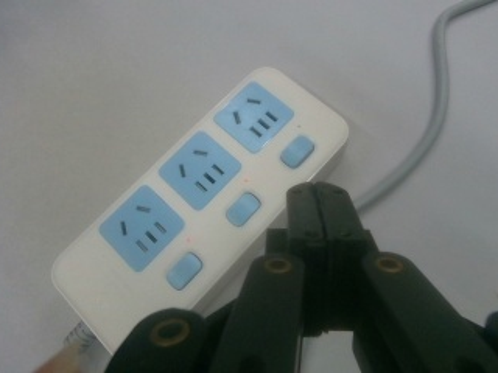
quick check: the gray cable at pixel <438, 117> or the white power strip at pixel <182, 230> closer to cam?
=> Between the gray cable at pixel <438, 117> and the white power strip at pixel <182, 230>, the one more in the foreground is the white power strip.
